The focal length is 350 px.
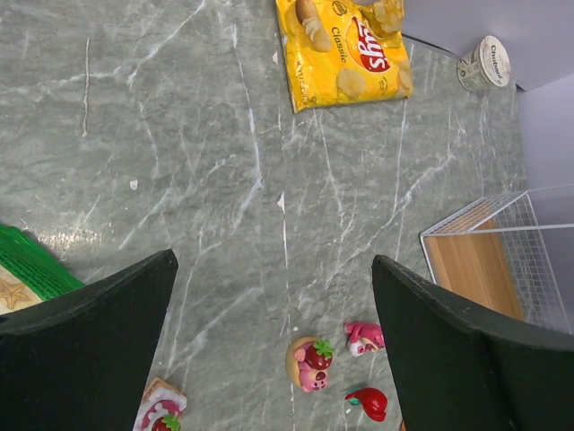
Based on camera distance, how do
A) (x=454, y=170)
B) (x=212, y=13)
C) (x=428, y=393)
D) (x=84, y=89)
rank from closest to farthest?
1. (x=428, y=393)
2. (x=84, y=89)
3. (x=212, y=13)
4. (x=454, y=170)

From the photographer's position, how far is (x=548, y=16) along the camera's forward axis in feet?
1.909

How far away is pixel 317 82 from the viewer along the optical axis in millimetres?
466

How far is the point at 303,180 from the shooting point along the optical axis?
0.474 meters

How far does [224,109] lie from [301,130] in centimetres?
11.0

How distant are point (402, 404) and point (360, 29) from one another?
0.524 meters

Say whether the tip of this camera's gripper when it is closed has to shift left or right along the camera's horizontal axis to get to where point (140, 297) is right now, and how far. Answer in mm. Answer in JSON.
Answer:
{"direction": "left", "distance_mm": 42}

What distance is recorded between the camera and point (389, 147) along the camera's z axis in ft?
1.833

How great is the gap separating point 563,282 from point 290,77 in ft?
2.307

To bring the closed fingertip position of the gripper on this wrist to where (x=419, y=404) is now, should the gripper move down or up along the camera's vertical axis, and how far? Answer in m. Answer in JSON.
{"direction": "down", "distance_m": 0.033}

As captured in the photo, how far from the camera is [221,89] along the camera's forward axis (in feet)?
1.408

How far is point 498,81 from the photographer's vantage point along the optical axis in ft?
2.085

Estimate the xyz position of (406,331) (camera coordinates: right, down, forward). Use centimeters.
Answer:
(3.6, 3.4, 10.4)

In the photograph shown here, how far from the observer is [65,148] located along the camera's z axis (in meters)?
0.344

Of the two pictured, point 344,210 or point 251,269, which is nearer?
point 251,269

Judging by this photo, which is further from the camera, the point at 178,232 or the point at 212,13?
the point at 212,13

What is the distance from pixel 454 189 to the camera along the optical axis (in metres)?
0.627

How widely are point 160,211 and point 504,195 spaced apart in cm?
63.2

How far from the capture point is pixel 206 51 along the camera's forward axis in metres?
0.425

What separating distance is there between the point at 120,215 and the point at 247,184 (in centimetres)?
14.9

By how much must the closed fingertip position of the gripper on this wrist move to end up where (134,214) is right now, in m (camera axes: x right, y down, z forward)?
(-0.154, -0.022, 0.219)

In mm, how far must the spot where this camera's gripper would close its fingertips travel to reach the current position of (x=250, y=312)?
289

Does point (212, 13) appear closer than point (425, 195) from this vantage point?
Yes

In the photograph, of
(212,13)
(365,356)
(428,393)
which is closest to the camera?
(428,393)

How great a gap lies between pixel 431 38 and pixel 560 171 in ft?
1.291

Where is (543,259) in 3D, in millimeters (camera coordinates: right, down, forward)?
(557, 91, 749)

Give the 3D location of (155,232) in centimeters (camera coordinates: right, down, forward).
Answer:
(-14.0, 1.5, 37.7)
